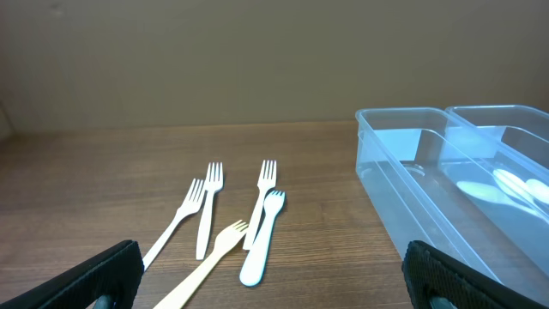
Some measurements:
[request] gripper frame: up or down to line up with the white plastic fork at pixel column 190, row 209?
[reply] It's down in the gripper's frame.
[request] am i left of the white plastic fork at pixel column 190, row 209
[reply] no
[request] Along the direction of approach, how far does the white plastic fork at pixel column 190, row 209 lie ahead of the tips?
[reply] It's 235 millimeters.
